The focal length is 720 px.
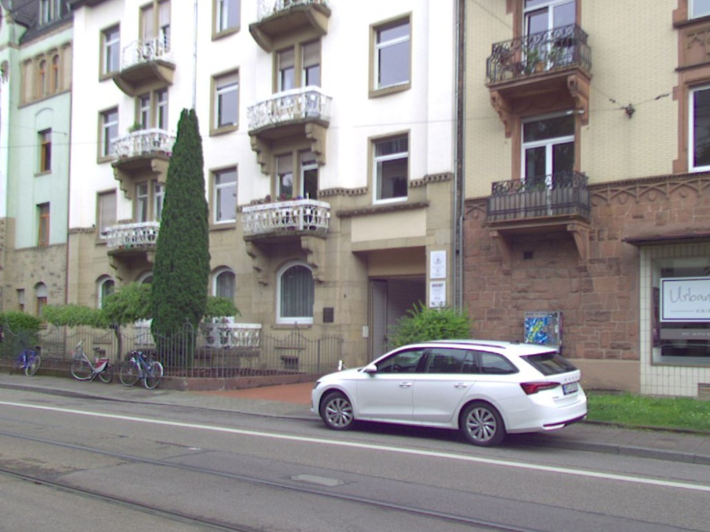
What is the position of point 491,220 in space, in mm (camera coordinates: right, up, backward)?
(3511, 1123, -18801)

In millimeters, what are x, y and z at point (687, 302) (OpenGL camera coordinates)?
(7571, -836, -16585)

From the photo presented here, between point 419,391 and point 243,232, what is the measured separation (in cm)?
1597

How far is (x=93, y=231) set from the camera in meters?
31.5

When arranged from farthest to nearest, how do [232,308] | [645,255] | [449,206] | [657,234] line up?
[232,308] > [449,206] > [645,255] > [657,234]

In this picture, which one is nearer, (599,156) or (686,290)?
(686,290)

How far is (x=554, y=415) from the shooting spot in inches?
386

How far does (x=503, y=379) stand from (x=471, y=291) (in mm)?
9933

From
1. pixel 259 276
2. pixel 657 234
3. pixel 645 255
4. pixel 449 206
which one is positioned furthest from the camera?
pixel 259 276

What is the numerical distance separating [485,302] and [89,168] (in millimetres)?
20240

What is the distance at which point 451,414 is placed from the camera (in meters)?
10.5

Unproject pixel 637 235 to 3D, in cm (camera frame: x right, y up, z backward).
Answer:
(650, 67, -1677)

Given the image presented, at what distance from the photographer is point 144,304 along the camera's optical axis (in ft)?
68.3

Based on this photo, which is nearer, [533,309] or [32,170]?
[533,309]

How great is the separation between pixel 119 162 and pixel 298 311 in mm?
9850

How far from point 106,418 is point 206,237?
8279 mm

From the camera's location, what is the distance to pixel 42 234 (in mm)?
34926

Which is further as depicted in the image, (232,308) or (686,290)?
(232,308)

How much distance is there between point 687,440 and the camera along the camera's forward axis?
10.6 metres

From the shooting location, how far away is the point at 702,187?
54.6 ft

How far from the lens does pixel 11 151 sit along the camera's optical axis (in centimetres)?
3563

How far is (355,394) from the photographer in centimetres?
1154

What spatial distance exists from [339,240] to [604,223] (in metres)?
8.13
